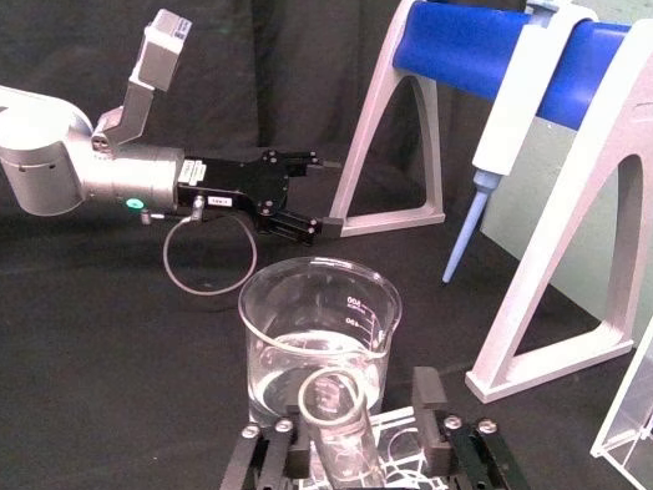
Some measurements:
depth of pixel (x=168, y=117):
83 centimetres
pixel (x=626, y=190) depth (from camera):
35 centimetres
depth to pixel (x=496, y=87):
39 centimetres
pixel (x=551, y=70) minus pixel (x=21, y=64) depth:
-40 centimetres
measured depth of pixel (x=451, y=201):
104 centimetres
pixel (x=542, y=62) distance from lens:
33 centimetres
